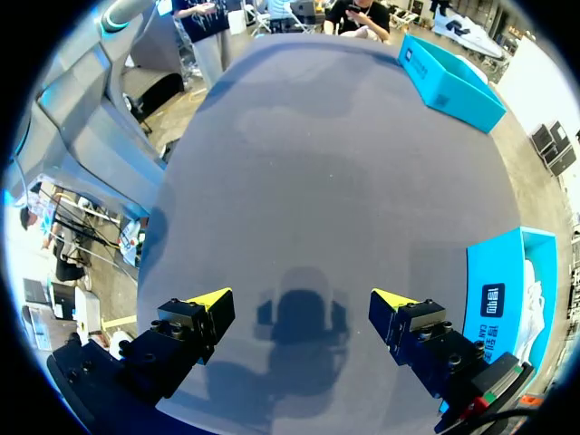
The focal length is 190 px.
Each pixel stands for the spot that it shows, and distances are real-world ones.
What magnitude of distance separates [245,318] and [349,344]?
0.16 meters

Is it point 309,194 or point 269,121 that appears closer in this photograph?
point 309,194

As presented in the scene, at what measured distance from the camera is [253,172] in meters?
0.33

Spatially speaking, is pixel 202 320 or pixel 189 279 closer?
pixel 202 320

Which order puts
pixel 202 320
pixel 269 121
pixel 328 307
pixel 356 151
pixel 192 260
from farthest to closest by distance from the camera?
pixel 269 121 → pixel 356 151 → pixel 192 260 → pixel 328 307 → pixel 202 320

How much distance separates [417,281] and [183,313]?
12.31 inches

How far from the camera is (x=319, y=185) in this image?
12.33 inches

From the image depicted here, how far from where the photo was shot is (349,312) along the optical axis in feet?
0.83

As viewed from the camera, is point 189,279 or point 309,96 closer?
point 189,279

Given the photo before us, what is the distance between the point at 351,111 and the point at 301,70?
246 millimetres

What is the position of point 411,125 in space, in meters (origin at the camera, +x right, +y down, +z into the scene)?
(0.262, -0.234, 0.359)

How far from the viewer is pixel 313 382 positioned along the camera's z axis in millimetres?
217

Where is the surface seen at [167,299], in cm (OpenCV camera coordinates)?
(-24.2, 13.7, 25.7)

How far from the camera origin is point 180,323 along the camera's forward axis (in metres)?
0.06

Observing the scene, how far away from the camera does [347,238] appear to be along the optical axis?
0.935 ft

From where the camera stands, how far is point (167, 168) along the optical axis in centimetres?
33.9

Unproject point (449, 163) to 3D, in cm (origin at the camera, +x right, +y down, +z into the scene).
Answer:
(34.0, -13.7, 32.7)

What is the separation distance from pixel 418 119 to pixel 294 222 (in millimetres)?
413

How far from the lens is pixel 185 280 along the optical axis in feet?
0.88

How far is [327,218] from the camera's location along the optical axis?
0.29 m

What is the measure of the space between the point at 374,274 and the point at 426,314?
0.699 ft

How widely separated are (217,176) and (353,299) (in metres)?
0.32

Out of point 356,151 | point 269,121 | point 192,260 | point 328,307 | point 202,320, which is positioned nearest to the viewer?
point 202,320
